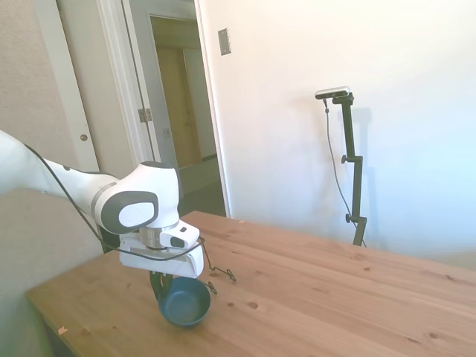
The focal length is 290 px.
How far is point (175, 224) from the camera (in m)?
0.637
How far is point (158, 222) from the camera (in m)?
0.611
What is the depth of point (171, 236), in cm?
61.8
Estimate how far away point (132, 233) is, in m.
0.678
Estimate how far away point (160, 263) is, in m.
0.663
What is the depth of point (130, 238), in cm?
66.7
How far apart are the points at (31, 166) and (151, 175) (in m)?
0.195
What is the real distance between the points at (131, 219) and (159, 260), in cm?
16.1
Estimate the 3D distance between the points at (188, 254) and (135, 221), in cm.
14.4
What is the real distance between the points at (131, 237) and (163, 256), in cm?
8.7
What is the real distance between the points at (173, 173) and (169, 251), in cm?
17.7
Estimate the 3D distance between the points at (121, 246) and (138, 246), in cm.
4.5
